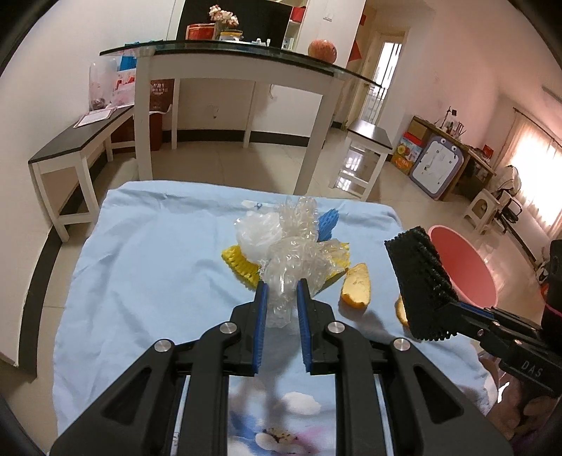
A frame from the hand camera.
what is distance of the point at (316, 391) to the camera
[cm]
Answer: Estimated at 15.3 centimeters.
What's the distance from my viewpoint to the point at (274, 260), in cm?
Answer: Maybe 13.2 centimeters.
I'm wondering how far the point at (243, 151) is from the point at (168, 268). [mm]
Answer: About 1582 millimeters.
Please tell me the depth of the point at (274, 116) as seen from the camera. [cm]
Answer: 174.2 centimeters, roughly.
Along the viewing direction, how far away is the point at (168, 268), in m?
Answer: I'd estimate 0.218 meters.
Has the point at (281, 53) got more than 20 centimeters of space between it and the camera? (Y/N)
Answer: Y
